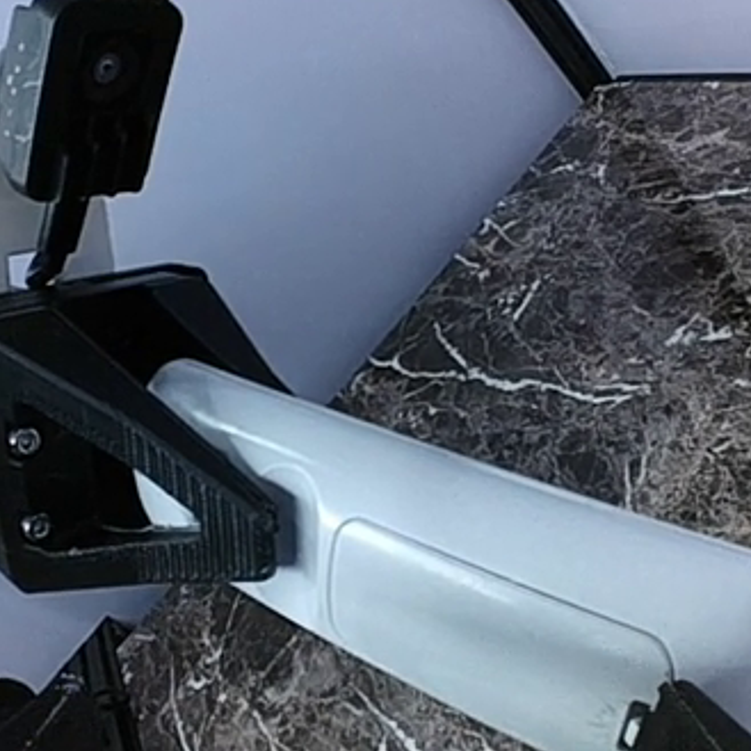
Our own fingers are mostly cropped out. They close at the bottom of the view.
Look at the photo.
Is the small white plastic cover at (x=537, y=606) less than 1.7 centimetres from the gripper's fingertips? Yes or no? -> no
